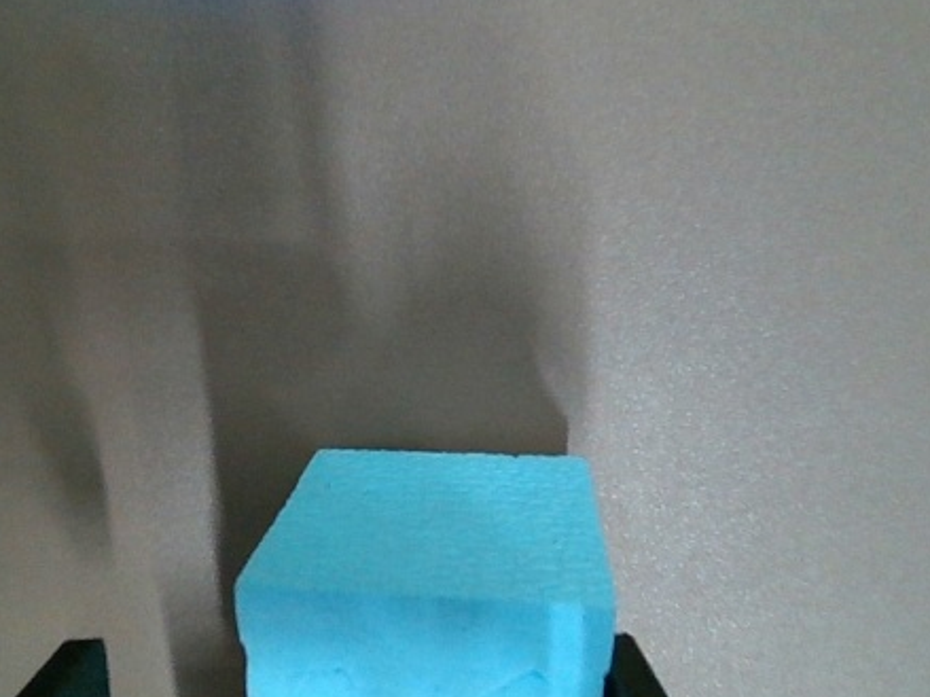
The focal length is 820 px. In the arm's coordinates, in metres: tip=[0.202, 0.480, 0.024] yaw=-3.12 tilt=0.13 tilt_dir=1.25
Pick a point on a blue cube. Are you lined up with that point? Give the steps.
Blue cube: at (422, 689)
Spot straight below the gripper: (350, 648)
Offset right in the image ≈ 0.014 m
Offset up in the image ≈ 0.014 m, after correcting for the viewing angle (in raw pixels, the point is below the landing spot)
Image right, in the arm's axes = (cos(yaw), sin(yaw)) = (cos(-3.12), sin(-3.12)) = (-1.000, -0.022)
Image up, in the arm's axes = (-sin(yaw), cos(yaw)) = (0.022, -1.000)
Move = offset right × image right + offset up × image up = 0.014 × (-1.000, -0.022) + 0.014 × (0.022, -1.000) = (-0.014, -0.014) m
Goal = tip + move = (0.202, 0.480) + (-0.014, -0.014) = (0.188, 0.466) m
Length of the move = √((-0.014)² + (-0.014)²) = 0.01980 m
Lined up (within 0.02 m)? 0.01980 < 0.02, so yes
